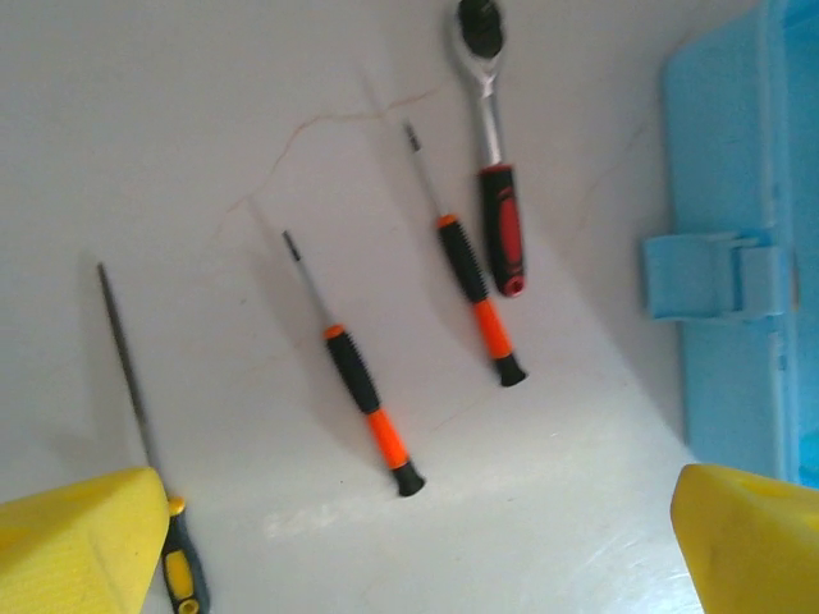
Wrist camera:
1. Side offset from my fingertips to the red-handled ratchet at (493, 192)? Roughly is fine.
right 4 centimetres
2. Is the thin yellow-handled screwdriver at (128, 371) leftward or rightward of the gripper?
left
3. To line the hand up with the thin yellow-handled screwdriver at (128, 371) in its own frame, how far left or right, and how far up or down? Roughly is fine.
left 13 centimetres, down 5 centimetres
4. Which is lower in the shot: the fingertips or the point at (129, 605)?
the point at (129, 605)
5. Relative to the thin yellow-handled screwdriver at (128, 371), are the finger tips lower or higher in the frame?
lower
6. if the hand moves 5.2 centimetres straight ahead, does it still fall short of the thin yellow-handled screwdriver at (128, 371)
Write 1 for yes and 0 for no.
1
